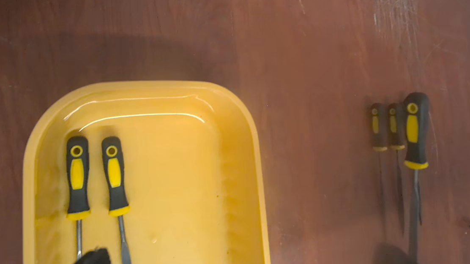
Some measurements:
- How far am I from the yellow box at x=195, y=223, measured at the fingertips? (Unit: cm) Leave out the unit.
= 20.1
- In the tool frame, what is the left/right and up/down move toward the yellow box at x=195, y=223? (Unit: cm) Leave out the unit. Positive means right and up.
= -4.7, -14.2
